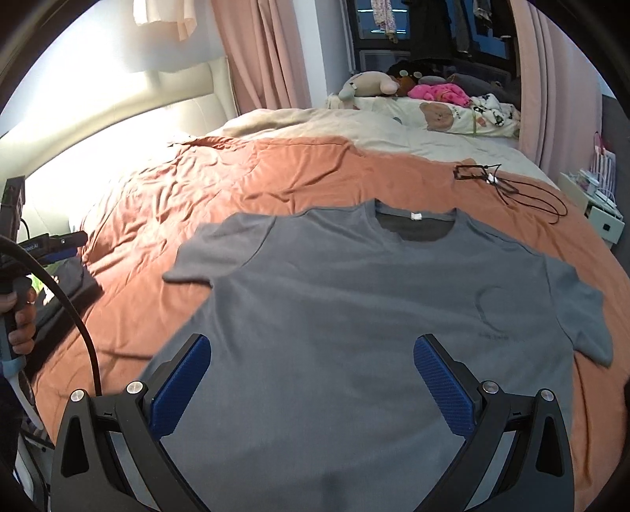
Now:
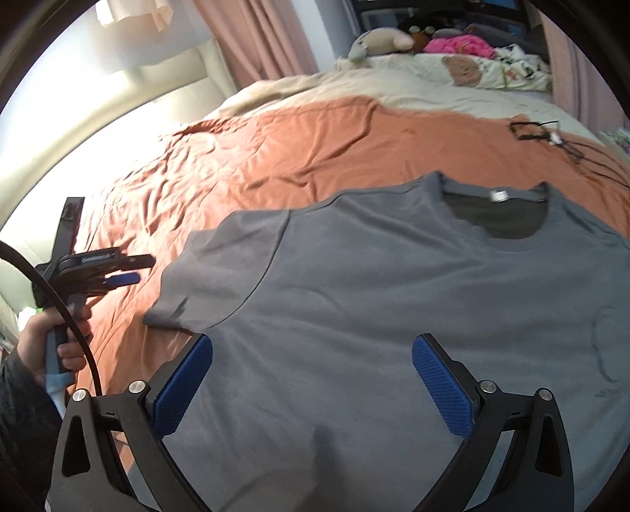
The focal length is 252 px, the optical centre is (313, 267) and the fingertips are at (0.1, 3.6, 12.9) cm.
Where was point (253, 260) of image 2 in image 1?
[249, 244]
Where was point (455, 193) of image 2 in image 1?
[385, 213]
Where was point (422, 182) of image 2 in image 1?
[363, 205]
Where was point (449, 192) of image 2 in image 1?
[381, 212]
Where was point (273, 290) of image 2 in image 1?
[262, 260]
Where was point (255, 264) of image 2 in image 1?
[250, 246]
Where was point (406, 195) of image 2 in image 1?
[352, 213]
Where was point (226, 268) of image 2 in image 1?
[229, 247]
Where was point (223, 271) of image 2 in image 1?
[227, 249]
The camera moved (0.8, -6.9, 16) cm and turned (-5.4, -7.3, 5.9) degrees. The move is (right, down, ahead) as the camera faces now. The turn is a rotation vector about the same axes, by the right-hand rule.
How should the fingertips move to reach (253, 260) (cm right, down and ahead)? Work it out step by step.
In image 1: (249, 244)
Lens distortion: small
Corrected for the turn = (249, 244) rotated by (5.4, 7.3, -5.9) degrees = (279, 226)
Parallax in y = 226 - 260 = -34 px
Pixels from centre = 226 - 267 = -41 px
Depth = (focal length × move down - pixels from centre × move ahead) / parallax = (252 × (-6.9) - (-41) × 16) / (-34) = (-1738.8 - (-656)) / (-34) = -1082.8 / (-34) = 31.8 cm
Right of the camera = (x - centre x) × depth / focal length = (253 - 313) × 31.8 / 252 = -7.6 cm
Down from the camera = (y - centre y) × depth / focal length = (260 - 267) × 31.8 / 252 = -0.9 cm
From the fingertips = (right, down, depth) - fingertips = (-7.6, -0.9, 31.8) - (0.1, 3.6, 12.9) = (-7.7, -4.5, 18.9) cm
Between the fingers? no
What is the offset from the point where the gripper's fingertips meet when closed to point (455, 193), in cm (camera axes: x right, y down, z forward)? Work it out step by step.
In image 1: (385, 213)
Lens distortion: too large to triangulate
Estimated depth ≈ 26.6 cm
Right of the camera ≈ 17.6 cm
Down from the camera ≈ -9.2 cm
From the fingertips = (right, down, depth) - fingertips = (17.6, -9.2, 26.6) - (0.1, 3.6, 12.9) = (17.5, -12.8, 13.7) cm
Between the fingers? no
